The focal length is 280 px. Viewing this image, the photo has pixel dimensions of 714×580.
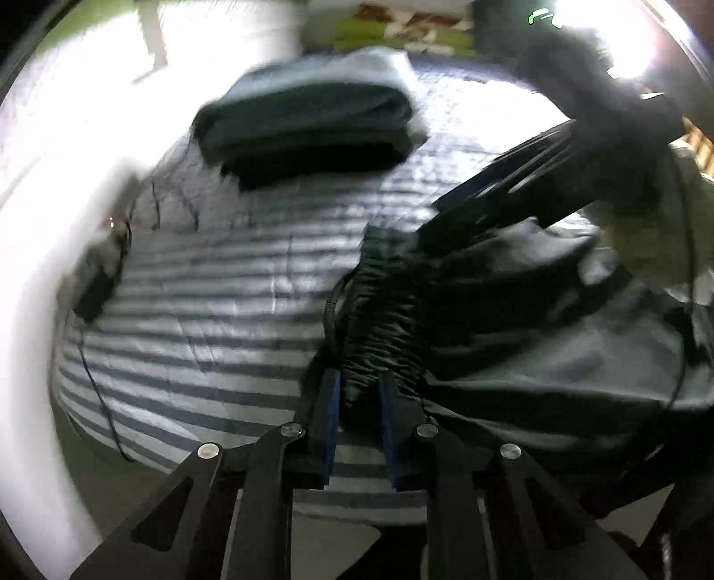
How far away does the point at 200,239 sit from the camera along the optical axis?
26.9 cm

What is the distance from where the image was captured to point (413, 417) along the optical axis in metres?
0.08

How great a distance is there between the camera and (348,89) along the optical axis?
211 mm

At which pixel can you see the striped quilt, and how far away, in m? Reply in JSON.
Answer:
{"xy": [214, 321], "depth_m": 0.213}

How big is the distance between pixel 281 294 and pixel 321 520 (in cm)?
17.4

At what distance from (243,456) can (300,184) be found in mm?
296

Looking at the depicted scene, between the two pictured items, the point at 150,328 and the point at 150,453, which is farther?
the point at 150,328

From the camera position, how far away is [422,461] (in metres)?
0.07

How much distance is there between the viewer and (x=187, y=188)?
336 mm

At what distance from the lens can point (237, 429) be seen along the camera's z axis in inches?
6.56

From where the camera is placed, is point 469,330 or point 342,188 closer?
point 469,330

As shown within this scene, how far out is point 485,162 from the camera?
0.30 meters

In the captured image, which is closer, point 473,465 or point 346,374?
point 473,465

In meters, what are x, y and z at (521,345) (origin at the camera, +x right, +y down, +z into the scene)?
(0.113, 0.030, 0.163)

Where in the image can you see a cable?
(95, 387)

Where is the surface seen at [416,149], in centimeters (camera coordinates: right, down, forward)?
(8.0, -20.6, 32.5)

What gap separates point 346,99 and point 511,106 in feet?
1.61

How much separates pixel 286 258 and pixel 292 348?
0.286 ft

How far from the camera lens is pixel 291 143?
0.26 metres

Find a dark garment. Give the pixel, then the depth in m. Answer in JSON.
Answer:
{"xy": [512, 312], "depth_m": 0.175}
